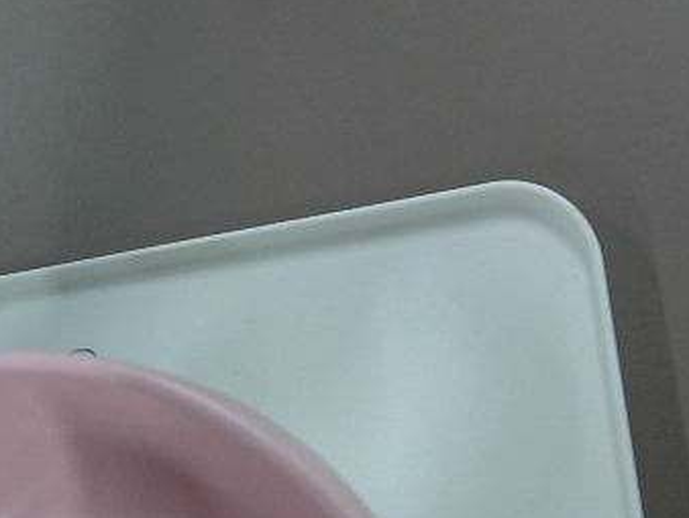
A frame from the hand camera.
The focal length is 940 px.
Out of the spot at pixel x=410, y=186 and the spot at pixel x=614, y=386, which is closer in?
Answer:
spot at pixel x=614, y=386
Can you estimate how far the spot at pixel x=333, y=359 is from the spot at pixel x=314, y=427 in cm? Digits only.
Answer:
2.6
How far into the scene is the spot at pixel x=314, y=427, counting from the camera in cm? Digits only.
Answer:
35.8
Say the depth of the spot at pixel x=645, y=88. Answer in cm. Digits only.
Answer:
33.1
